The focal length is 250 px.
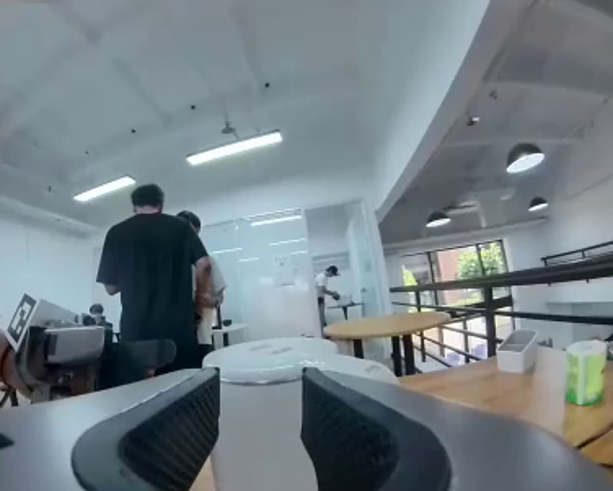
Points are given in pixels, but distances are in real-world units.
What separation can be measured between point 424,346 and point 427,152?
2.150m

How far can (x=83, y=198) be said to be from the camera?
2.826m

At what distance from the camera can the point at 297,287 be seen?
3.676 m

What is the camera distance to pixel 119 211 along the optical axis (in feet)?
13.401

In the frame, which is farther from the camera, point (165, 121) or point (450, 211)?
point (450, 211)

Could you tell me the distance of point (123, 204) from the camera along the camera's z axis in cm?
409.7

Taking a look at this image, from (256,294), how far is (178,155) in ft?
8.779

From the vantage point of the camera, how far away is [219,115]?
3.095m

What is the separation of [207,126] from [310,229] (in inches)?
90.02

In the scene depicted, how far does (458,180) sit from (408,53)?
5.284 meters

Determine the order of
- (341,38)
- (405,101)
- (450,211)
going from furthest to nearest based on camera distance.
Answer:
(450,211)
(341,38)
(405,101)

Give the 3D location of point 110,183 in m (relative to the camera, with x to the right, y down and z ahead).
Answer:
(-2.768, -0.929, 2.774)

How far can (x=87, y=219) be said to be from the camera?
3.788 m

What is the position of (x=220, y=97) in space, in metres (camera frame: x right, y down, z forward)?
(-1.103, -2.077, 2.971)

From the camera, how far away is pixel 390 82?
2280 millimetres

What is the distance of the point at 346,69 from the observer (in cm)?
293.1

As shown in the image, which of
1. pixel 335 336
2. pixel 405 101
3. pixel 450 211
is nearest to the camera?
pixel 335 336

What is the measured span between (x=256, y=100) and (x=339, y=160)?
63.77 inches

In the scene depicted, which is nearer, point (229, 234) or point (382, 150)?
point (382, 150)

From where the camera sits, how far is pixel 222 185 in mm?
4053

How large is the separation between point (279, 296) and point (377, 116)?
280.3 cm

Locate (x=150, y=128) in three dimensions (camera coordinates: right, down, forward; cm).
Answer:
(-233.6, -187.4, 312.0)

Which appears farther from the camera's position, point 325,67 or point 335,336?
point 325,67
